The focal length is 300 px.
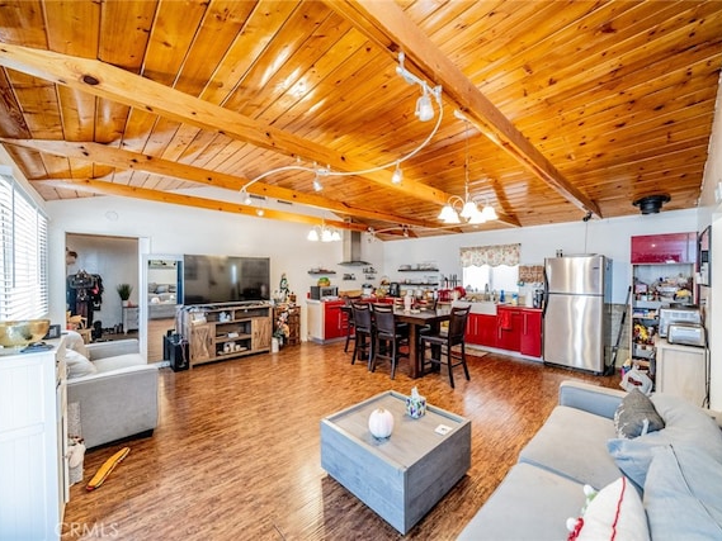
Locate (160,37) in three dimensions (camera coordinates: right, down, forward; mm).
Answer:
(-990, -1157, 1545)

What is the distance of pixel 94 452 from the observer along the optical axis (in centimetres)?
254

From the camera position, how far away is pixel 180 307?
5.02 meters

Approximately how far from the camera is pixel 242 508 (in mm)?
1923

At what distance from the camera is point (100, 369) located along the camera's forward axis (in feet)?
10.3

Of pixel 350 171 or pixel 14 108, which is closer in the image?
pixel 14 108

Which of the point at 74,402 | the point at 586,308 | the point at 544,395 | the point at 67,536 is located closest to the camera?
the point at 67,536

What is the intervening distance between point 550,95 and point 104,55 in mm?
2841

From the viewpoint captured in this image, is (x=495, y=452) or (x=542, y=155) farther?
(x=542, y=155)

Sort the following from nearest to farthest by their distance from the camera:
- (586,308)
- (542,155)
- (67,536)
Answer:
(67,536) → (542,155) → (586,308)

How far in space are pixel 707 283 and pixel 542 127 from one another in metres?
2.00

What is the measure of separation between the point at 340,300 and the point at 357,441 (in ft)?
15.4

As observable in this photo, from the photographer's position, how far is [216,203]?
4749 millimetres

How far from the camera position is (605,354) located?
4498 mm

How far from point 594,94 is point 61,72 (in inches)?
130

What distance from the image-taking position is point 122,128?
8.17 ft

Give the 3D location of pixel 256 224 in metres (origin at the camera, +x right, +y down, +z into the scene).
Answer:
(-2.01, -0.89, 6.00)

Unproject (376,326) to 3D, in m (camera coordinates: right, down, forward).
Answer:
(0.23, 0.82, 4.47)

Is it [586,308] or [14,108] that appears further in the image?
[586,308]

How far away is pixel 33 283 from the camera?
317cm

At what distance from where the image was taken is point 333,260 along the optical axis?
7213mm

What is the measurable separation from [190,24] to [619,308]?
598 centimetres

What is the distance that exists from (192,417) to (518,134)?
3981 millimetres
